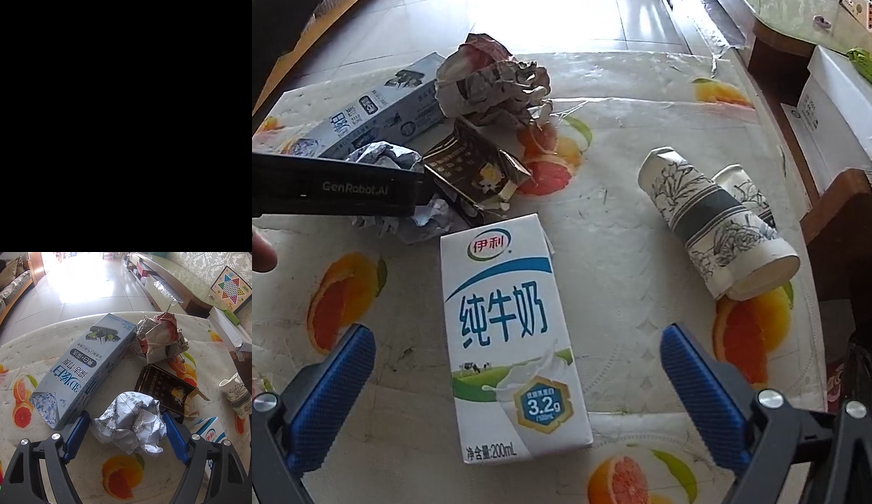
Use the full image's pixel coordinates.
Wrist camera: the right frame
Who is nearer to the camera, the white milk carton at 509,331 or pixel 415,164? the white milk carton at 509,331
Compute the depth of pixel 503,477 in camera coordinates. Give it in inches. 5.7 in
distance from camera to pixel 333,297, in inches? 7.5 in
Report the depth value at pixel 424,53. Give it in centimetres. 109.9 cm
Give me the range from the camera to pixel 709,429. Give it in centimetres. 8.0 cm
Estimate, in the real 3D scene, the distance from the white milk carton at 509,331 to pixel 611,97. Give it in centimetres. 20.5 cm
